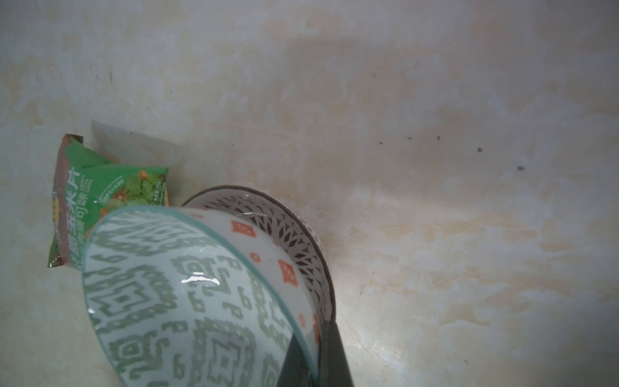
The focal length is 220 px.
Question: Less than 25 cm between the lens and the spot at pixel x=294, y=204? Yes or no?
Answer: Yes

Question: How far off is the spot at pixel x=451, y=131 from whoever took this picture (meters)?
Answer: Around 0.130 m.

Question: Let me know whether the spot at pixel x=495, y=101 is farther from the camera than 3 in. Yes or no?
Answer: Yes

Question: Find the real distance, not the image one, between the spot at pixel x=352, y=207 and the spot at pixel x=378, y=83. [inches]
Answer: My estimate is 3.0 in.

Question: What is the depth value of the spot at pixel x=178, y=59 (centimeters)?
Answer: 18.1 cm, roughly.

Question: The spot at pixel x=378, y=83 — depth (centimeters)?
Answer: The depth is 13.9 cm.

